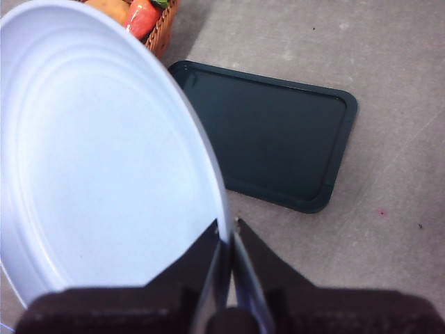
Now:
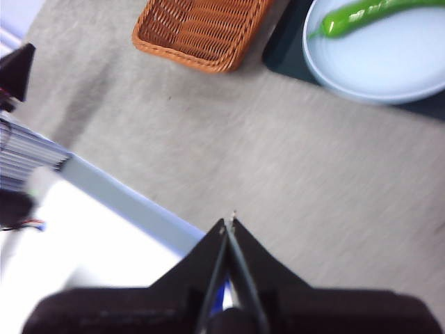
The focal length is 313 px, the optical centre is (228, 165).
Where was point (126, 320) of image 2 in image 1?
on the gripper
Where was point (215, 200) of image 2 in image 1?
hidden
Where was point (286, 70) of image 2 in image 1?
hidden
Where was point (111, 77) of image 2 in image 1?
out of view
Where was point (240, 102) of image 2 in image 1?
hidden
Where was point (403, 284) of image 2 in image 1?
out of view
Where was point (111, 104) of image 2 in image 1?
out of view
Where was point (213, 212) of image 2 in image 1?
hidden
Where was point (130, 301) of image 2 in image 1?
on the gripper
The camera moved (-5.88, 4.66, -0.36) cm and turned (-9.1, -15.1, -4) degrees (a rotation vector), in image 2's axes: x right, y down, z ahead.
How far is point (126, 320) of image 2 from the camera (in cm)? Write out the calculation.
Match in image 1: it moves with the camera, so can't triangulate
Estimated depth ≈ 5.3 cm
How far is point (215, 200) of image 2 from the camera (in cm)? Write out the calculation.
Match in image 1: hidden, so can't triangulate
Estimated depth ≈ 40.7 cm
